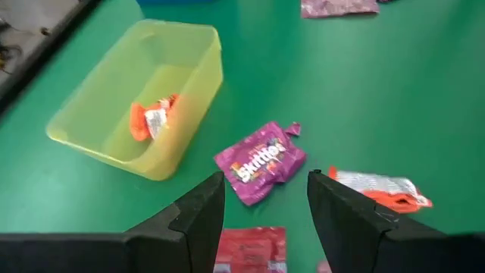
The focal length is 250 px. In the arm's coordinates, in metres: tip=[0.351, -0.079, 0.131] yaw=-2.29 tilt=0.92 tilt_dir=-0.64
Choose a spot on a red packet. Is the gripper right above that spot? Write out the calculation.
Red packet: pixel (254, 246)
Where the gripper would land: (273, 238)
Error right in the picture ≈ -0.017 m
Error up in the picture ≈ -0.007 m
Picture right, in the arm's axes = (cos(yaw), sin(yaw)) = (cos(-2.29), sin(-2.29)) = (-0.659, -0.752)
Picture up, in the arm's axes = (-sin(yaw), cos(yaw)) = (0.752, -0.659)
Move = error right · picture right + error up · picture up = -0.017 · (-0.659, -0.752) + (-0.007) · (0.752, -0.659) = (0.006, 0.017) m
Target = tip + move = (0.351, -0.079) + (0.006, 0.017) = (0.357, -0.062) m
Distance to move = √(0.006² + 0.017²) = 0.018 m
Lined up (within 0.02 m)? 0.018 < 0.02, so yes
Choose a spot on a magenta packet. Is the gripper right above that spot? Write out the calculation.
Magenta packet: pixel (261, 161)
Where the gripper would land: (273, 238)
Error right in the picture ≈ -0.007 m
Error up in the picture ≈ 0.073 m
Picture right, in the arm's axes = (cos(yaw), sin(yaw)) = (cos(-2.29), sin(-2.29)) = (-0.659, -0.752)
Picture up, in the arm's axes = (-sin(yaw), cos(yaw)) = (0.752, -0.659)
Move = error right · picture right + error up · picture up = -0.007 · (-0.659, -0.752) + 0.073 · (0.752, -0.659) = (0.060, -0.043) m
Target = tip + move = (0.351, -0.079) + (0.060, -0.043) = (0.411, -0.122) m
Distance to move = √(0.060² + (-0.043)²) = 0.074 m
Lined up (within 0.02 m)? 0.074 ≥ 0.02, so no
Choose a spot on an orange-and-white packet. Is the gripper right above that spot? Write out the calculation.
Orange-and-white packet: pixel (379, 188)
Where the gripper would land: (273, 238)
Error right in the picture ≈ 0.094 m
Error up in the picture ≈ 0.035 m
Picture right, in the arm's axes = (cos(yaw), sin(yaw)) = (cos(-2.29), sin(-2.29)) = (-0.659, -0.752)
Picture up, in the arm's axes = (-sin(yaw), cos(yaw)) = (0.752, -0.659)
Move = error right · picture right + error up · picture up = 0.094 · (-0.659, -0.752) + 0.035 · (0.752, -0.659) = (-0.036, -0.094) m
Target = tip + move = (0.351, -0.079) + (-0.036, -0.094) = (0.315, -0.173) m
Distance to move = √((-0.036)² + (-0.094)²) = 0.101 m
Lined up (within 0.02 m)? 0.101 ≥ 0.02, so no
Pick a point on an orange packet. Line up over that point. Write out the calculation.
Orange packet: pixel (152, 117)
Where the gripper would land: (273, 238)
Error right in the picture ≈ -0.125 m
Error up in the picture ≈ 0.125 m
Picture right, in the arm's axes = (cos(yaw), sin(yaw)) = (cos(-2.29), sin(-2.29)) = (-0.659, -0.752)
Picture up, in the arm's axes = (-sin(yaw), cos(yaw)) = (0.752, -0.659)
Move = error right · picture right + error up · picture up = -0.125 · (-0.659, -0.752) + 0.125 · (0.752, -0.659) = (0.176, 0.012) m
Target = tip + move = (0.351, -0.079) + (0.176, 0.012) = (0.527, -0.067) m
Distance to move = √(0.176² + 0.012²) = 0.176 m
Lined up before moving (within 0.02 m)? 0.176 ≥ 0.02, so no
